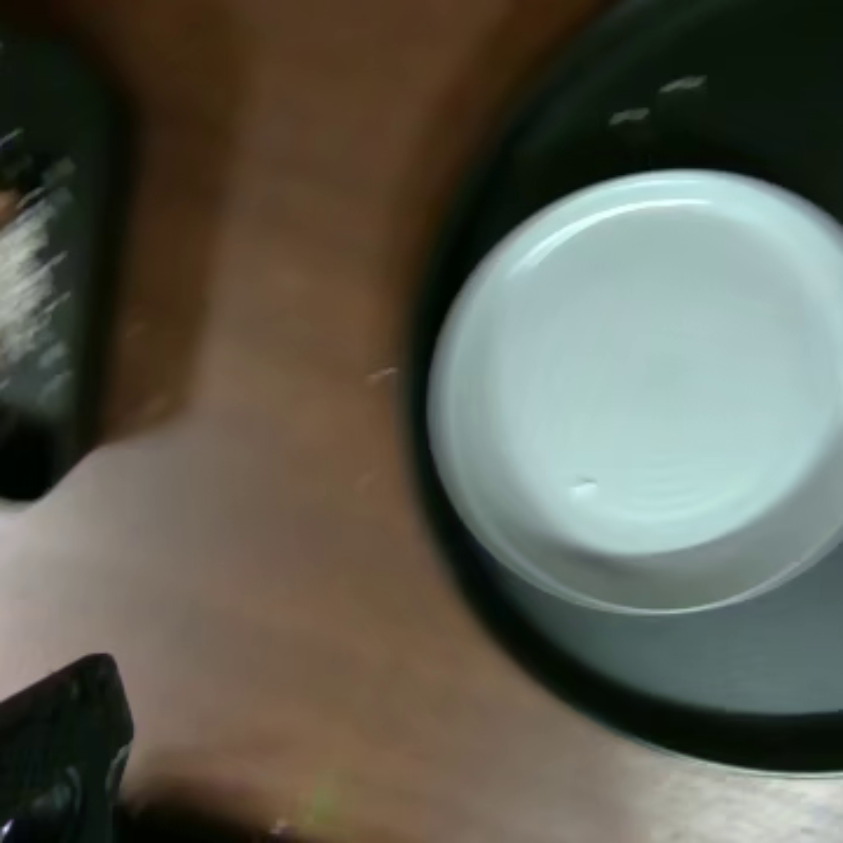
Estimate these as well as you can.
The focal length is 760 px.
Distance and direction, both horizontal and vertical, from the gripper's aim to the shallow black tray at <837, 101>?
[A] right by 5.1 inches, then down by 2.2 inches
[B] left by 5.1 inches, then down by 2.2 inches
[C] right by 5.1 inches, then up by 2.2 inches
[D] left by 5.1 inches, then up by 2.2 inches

[C] right by 5.1 inches, then up by 2.2 inches

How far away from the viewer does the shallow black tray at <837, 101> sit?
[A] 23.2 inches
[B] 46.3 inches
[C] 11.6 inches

[C] 11.6 inches

